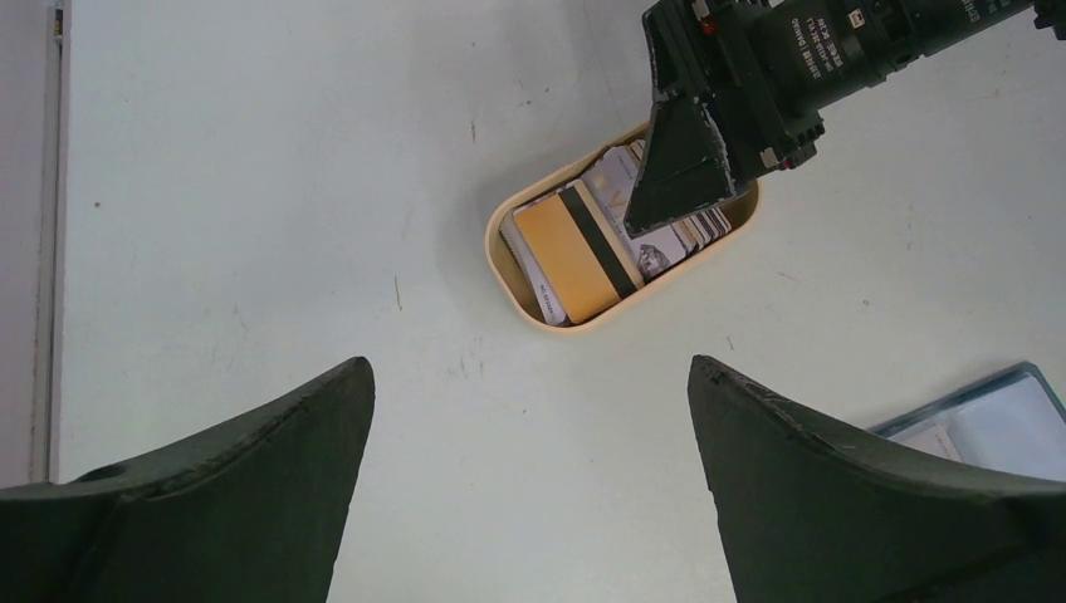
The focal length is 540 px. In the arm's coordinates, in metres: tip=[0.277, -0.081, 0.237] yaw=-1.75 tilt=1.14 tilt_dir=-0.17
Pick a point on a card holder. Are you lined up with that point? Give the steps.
Card holder: pixel (512, 282)
Where the gripper would land if lowered vertically: (538, 414)
Gap right in the picture ≈ -0.016 m
Gap up in the picture ≈ 0.085 m
Picture right, in the arm's axes = (cos(yaw), sin(yaw)) = (cos(-1.75), sin(-1.75)) = (-0.178, -0.984)
Picture up, in the arm's axes = (-sin(yaw), cos(yaw)) = (0.984, -0.178)
Move = gap right × picture right + gap up × picture up = -0.016 × (-0.178, -0.984) + 0.085 × (0.984, -0.178) = (0.086, 0.001) m
Target = tip + move = (0.277, -0.081) + (0.086, 0.001) = (0.363, -0.080) m
Length of the move = √(0.086² + 0.001²) = 0.086 m
Lined up (within 0.02 m)? 0.086 ≥ 0.02, so no
